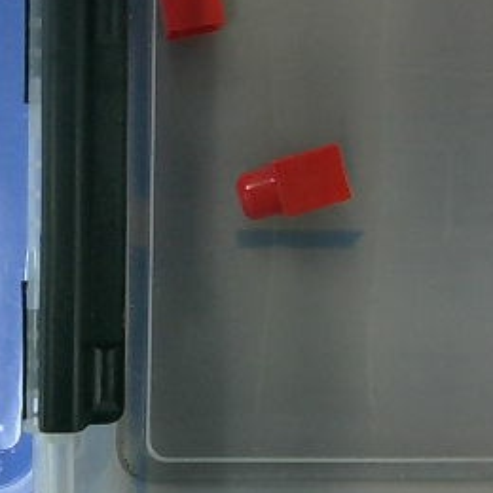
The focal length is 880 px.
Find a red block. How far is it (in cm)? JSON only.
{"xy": [302, 182], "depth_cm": 46.3}
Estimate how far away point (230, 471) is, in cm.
50.6
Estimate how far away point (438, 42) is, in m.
0.50
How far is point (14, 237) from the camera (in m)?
0.49
